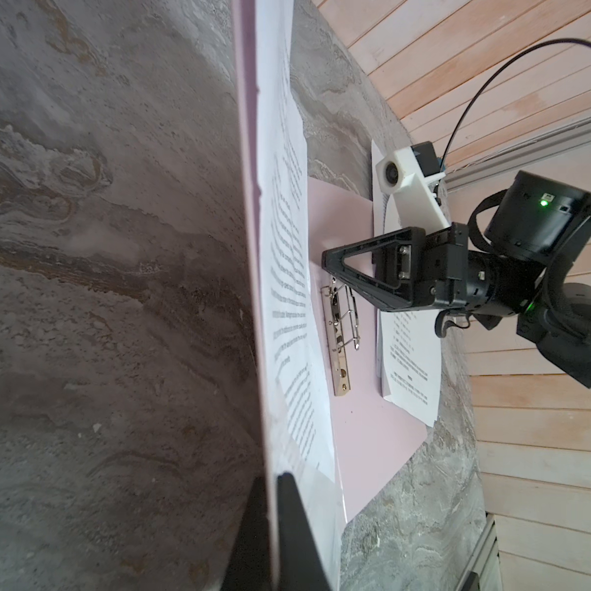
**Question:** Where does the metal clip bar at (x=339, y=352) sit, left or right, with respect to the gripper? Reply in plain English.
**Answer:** right

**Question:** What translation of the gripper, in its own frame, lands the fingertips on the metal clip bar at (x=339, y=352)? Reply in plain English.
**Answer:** Go 0.068 meters right, 0.097 meters down and 0.207 meters forward.

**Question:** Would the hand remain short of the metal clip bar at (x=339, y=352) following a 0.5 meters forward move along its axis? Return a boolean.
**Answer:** false

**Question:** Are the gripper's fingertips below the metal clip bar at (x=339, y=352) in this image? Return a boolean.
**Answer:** True.

